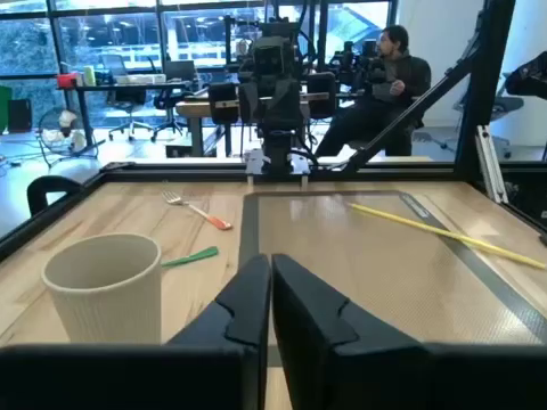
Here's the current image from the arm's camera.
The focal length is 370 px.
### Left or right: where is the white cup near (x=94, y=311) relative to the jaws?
Left.

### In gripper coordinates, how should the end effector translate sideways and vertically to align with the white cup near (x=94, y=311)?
105 mm to the left, then 91 mm down.

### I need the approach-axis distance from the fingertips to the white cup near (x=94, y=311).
107 mm.

